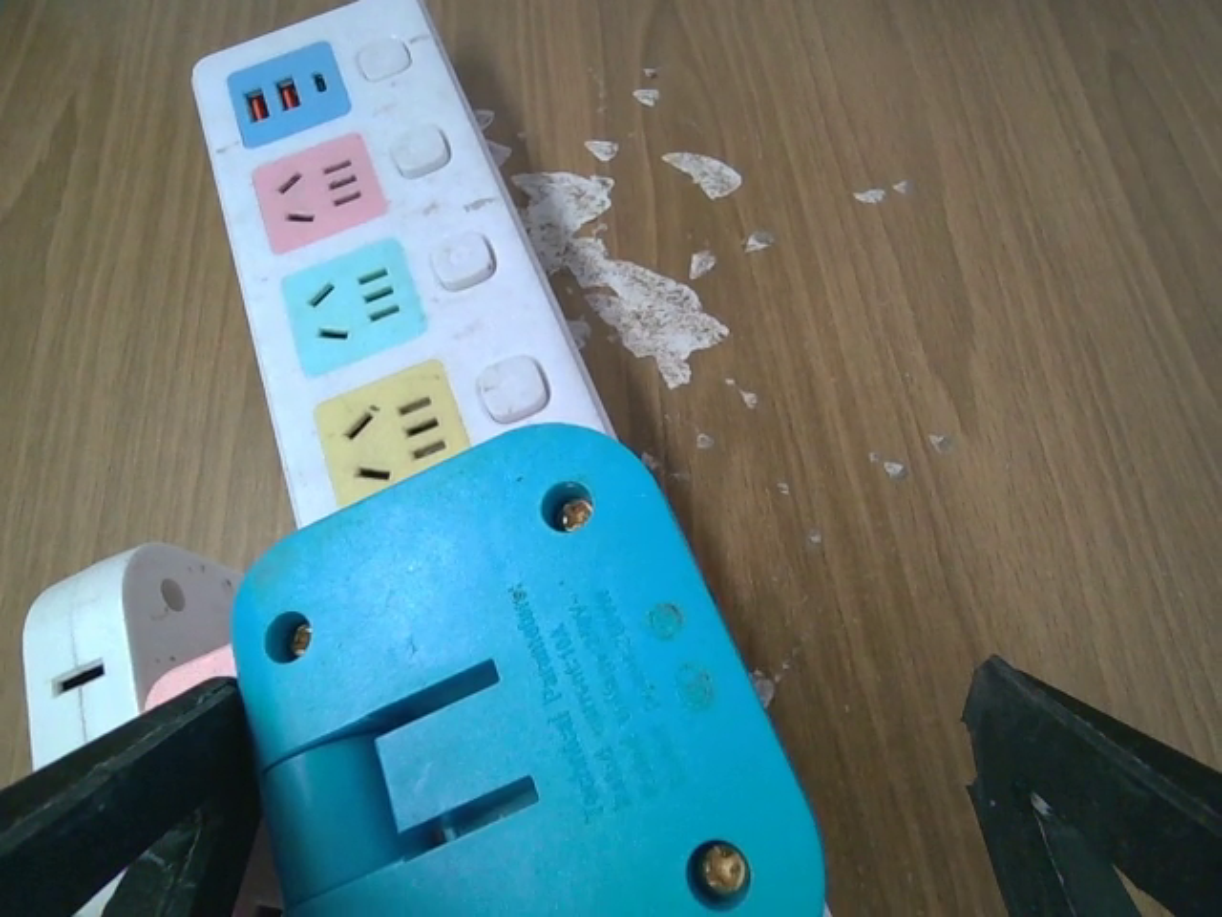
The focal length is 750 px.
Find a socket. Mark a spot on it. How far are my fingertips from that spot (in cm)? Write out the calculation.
Where the fingertips would meet: at (617, 718), depth ≈ 9.6 cm
Socket: at (316, 191), depth ≈ 21.0 cm
Ahead = object depth − fingertip depth = 21.0 − 9.6 = 11.4 cm
Right of the fingertips ≈ -8.5 cm
Down from the fingertips ≈ -10.9 cm
Straight-line distance = √(ahead² + right² + down²) = √(11.4² + (-8.5)² + (-10.9)²) = 17.9 cm
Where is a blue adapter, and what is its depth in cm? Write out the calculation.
Position in the image: (506, 715)
Edges: (257, 755), (738, 657)
Apparent span = √((738 − 257)² + (755 − 657)²) = 491 px
True span ≈ 5.5 cm
Distance = focal length × true span / apparent span = 750 × 5.5 / 491 = 8.4 cm
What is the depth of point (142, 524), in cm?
21.0
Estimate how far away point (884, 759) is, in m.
0.17
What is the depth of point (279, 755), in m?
0.08
